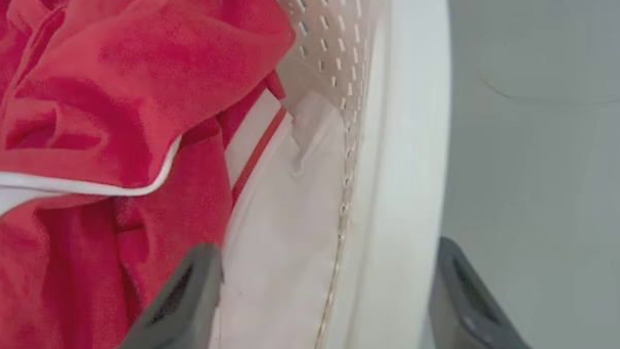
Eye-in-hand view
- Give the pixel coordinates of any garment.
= (88, 108)
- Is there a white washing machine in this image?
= No.
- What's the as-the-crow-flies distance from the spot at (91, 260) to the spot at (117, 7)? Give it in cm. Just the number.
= 8
